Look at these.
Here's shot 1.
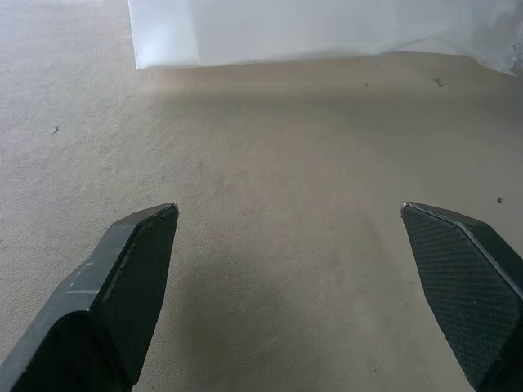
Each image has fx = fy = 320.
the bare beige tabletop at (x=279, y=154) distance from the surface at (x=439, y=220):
74 mm.
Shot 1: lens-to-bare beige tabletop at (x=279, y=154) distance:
141 mm.
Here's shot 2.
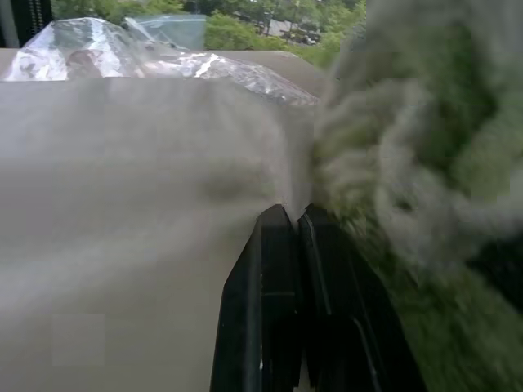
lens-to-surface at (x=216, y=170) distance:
112 mm.
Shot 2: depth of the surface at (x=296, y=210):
90 mm.
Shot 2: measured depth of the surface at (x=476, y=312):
68 mm.
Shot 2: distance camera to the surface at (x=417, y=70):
85 mm.
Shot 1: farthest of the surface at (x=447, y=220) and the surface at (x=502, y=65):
The surface at (x=502, y=65).
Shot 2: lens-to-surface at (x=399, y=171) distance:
78 mm.
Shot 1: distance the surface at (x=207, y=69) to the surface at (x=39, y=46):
86 mm.
